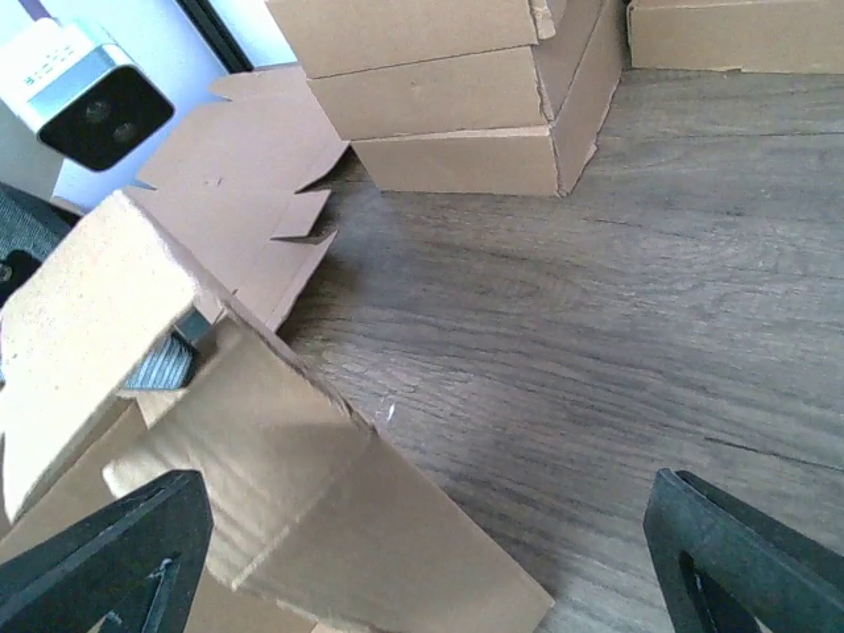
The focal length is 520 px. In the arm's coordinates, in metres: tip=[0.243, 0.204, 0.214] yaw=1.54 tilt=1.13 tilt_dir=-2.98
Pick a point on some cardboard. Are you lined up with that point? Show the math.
Cardboard: at (511, 86)
Spot straight below the gripper: (584, 628)
Offset right in the picture ≈ 0.022 m (measured parallel to the ground, though from here the point appears left of the landing spot)
Offset up in the picture ≈ 0.296 m
Picture right, in the arm's axes = (cos(yaw), sin(yaw)) = (cos(1.54), sin(1.54)) = (0.031, 1.000)
Picture up, in the arm's axes = (-sin(yaw), cos(yaw)) = (-1.000, 0.031)
Move = offset right × picture right + offset up × picture up = 0.022 × (0.031, 1.000) + 0.296 × (-1.000, 0.031) = (-0.295, 0.031) m
Target = tip + move = (0.243, 0.204) + (-0.295, 0.031) = (-0.052, 0.235) m
Length of the move = √((-0.295)² + 0.031²) = 0.297 m
Lined up (within 0.02 m)? 0.297 ≥ 0.02, so no
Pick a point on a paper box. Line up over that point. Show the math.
Paper box: at (332, 530)
Spot straight below the gripper: (584, 628)
Offset right in the picture ≈ -0.036 m
Offset up in the picture ≈ 0.005 m
Picture right, in the arm's axes = (cos(yaw), sin(yaw)) = (cos(1.54), sin(1.54)) = (0.031, 1.000)
Picture up, in the arm's axes = (-sin(yaw), cos(yaw)) = (-1.000, 0.031)
Move = offset right × picture right + offset up × picture up = -0.036 × (0.031, 1.000) + 0.005 × (-1.000, 0.031) = (-0.006, -0.036) m
Target = tip + move = (0.243, 0.204) + (-0.006, -0.036) = (0.237, 0.168) m
Length of the move = √((-0.006)² + (-0.036)²) = 0.036 m
Lined up already (within 0.02 m)? 0.036 ≥ 0.02, so no
